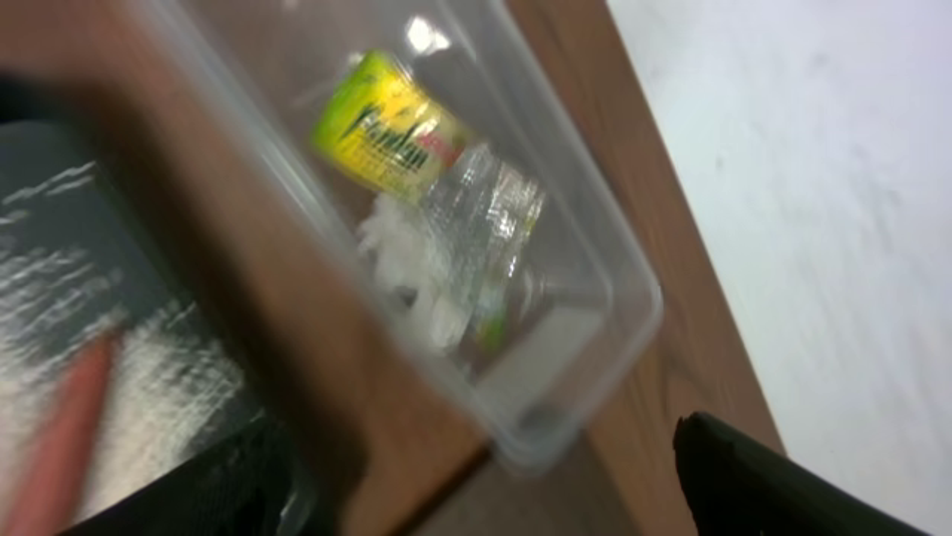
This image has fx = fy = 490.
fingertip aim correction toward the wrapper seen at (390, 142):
Left: 4.6 cm and up: 2.1 cm.
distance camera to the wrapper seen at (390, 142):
24.8 cm.
